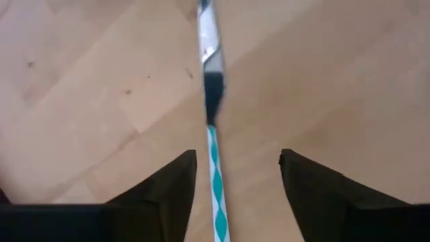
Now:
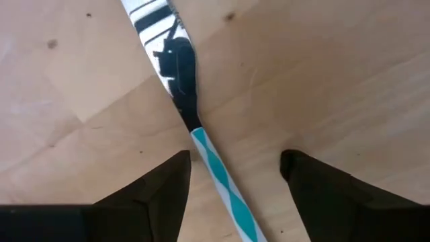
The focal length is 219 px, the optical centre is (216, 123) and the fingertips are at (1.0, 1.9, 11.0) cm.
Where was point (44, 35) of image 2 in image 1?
[125, 85]
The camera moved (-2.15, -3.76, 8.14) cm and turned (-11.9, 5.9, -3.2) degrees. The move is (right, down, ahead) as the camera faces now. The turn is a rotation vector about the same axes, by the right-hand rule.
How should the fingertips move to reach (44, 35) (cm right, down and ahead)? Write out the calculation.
Same point in image 1: (125, 85)
Lens distortion: small
Corrected for the turn = (125, 85) rotated by (11.9, -5.9, 3.2) degrees = (94, 26)
Shift in x = 94 - 44 = 50 px
Pixels from centre = 94 - 216 = -122 px
Depth = (focal length * move right - pixels from centre * move ahead) / shift = (219 * (-2.15) - (-122) * 8.14) / 50 = (-470.85 - (-993.08)) / 50 = 522.23 / 50 = 10.4 cm
Right of the camera = (x - centre x) * depth / focal length = (44 - 216) * 10.4 / 219 = -8.2 cm
Down from the camera = (y - centre y) * depth / focal length = (35 - 123) * 10.4 / 219 = -4.2 cm
From the fingertips = (right, down, depth) - fingertips = (-8.2, -4.2, 10.4) - (1.0, 1.9, 11.0) = (-9.2, -6.1, -0.6) cm
Would closing now pinch that exact spot? no
